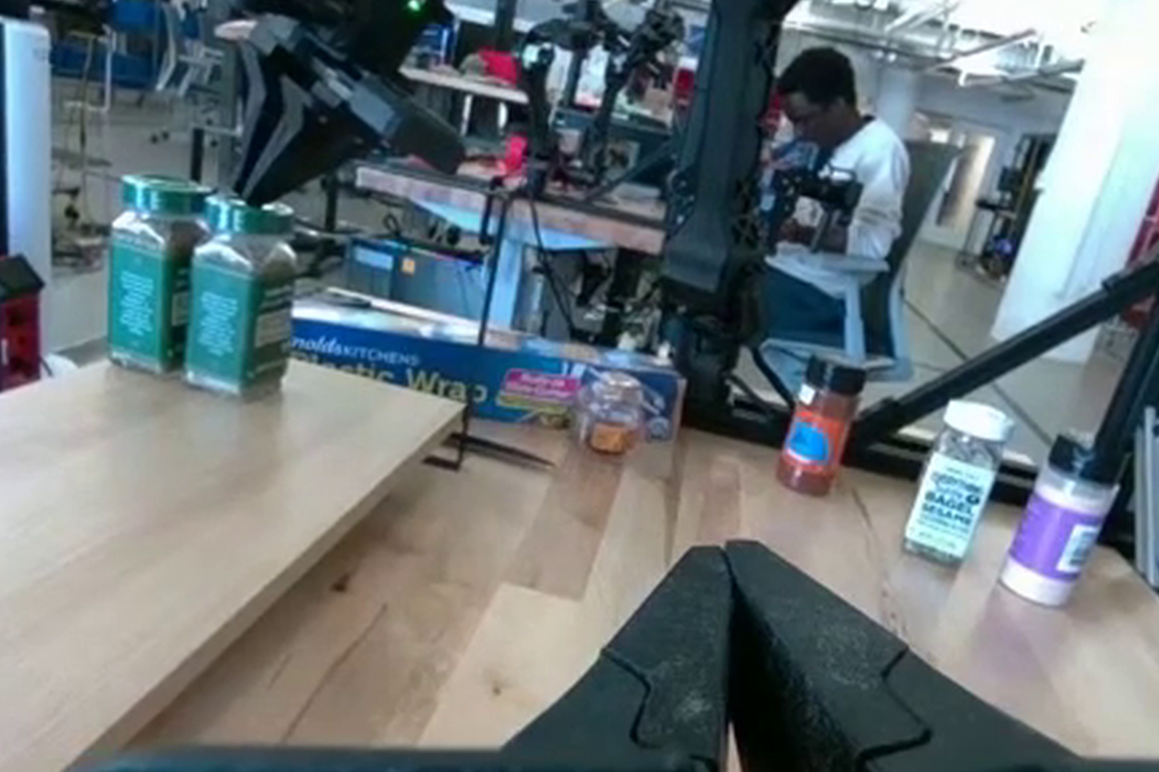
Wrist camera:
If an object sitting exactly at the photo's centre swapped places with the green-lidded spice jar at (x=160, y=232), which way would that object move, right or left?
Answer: left
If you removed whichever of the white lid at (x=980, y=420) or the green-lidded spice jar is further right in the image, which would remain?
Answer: the green-lidded spice jar
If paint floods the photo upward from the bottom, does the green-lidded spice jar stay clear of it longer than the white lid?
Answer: yes
